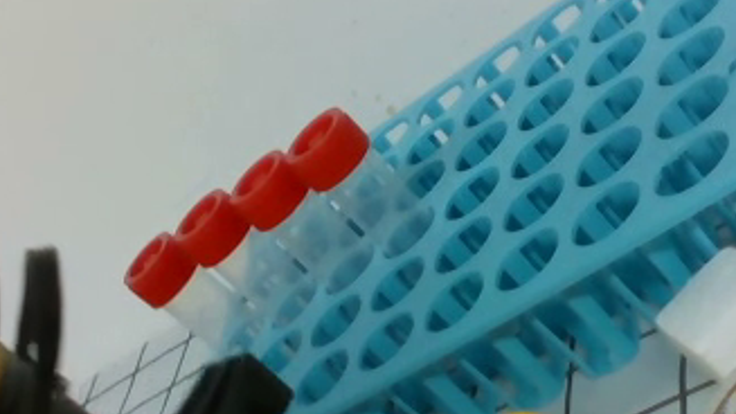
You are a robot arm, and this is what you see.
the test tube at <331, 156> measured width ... 2.5 cm
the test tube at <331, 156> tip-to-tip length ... 4.8 cm
